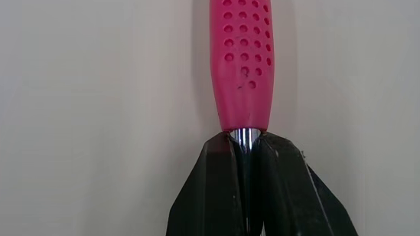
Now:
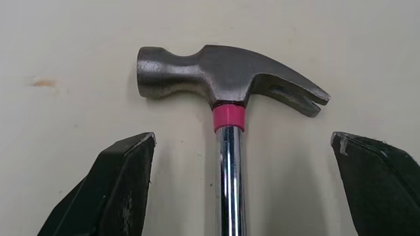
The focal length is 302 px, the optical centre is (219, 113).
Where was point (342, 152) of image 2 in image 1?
on the gripper
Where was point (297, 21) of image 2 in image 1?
out of view
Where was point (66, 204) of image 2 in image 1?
on the gripper
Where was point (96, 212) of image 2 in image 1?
on the gripper
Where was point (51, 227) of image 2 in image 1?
on the gripper
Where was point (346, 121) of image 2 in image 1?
out of view
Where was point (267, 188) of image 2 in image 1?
out of view
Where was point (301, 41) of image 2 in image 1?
out of view
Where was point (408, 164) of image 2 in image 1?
on the gripper
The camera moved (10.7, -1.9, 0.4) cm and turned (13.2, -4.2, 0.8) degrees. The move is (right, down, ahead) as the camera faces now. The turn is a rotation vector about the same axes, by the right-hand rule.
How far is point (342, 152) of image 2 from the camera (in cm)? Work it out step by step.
In image 1: it moves with the camera, so can't triangulate
Estimated depth ≈ 9.9 cm
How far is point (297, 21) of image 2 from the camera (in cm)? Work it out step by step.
In image 1: out of view, so can't triangulate
Estimated depth ≈ 14.7 cm
